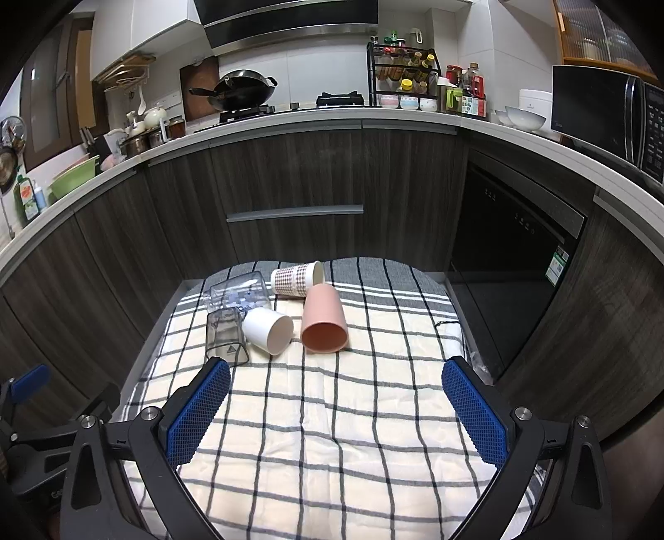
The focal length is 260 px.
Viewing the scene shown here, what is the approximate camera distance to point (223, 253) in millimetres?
1157

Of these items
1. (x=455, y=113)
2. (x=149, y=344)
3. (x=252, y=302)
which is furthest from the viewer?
(x=149, y=344)

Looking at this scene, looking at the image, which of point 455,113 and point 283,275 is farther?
point 455,113

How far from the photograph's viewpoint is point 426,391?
0.34m

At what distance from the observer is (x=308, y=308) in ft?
1.36

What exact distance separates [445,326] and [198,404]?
0.44m

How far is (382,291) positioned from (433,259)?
73.6cm

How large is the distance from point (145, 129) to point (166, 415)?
1795 mm

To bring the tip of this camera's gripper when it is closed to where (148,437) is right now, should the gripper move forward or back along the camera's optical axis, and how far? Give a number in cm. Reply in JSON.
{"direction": "back", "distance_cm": 7.7}

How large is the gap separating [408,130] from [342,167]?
288mm

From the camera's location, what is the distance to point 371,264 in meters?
0.59

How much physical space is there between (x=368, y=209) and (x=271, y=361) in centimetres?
78.3

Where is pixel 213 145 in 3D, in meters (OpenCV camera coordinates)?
(-0.484, -0.556, 0.819)

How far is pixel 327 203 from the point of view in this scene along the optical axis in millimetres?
998

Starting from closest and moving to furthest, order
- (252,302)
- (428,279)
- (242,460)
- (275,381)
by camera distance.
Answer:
(242,460), (275,381), (252,302), (428,279)

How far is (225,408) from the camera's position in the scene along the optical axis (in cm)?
33.2

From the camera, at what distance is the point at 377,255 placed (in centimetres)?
114.5

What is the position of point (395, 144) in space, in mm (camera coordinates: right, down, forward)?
(221, -520, 827)

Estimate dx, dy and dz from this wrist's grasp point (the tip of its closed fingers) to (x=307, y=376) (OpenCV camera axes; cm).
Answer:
(-4.5, 10.4, 25.1)

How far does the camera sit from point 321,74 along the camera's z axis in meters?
1.06

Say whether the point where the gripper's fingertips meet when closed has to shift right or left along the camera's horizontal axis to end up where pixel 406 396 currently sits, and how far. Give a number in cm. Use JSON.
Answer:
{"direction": "right", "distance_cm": 10.2}

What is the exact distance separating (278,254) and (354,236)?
14.15 inches

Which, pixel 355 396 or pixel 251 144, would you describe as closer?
pixel 355 396

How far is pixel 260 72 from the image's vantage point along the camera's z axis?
3.403 ft

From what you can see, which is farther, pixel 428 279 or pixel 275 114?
pixel 275 114

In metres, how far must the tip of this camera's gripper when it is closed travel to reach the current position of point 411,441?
0.25

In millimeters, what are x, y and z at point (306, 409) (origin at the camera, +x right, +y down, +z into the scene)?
(-42, 178, 335)
